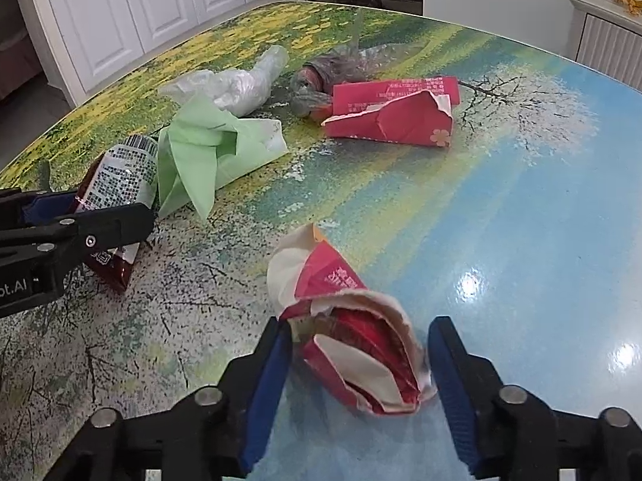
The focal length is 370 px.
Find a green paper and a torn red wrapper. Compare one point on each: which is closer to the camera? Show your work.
Green paper: pixel (205, 149), depth ≈ 15.8 cm
Torn red wrapper: pixel (360, 344), depth ≈ 10.5 cm
Depths: 10.5 < 15.8
Answer: torn red wrapper
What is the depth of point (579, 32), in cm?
77.1
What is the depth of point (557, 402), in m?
0.106
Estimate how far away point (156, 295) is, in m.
0.145
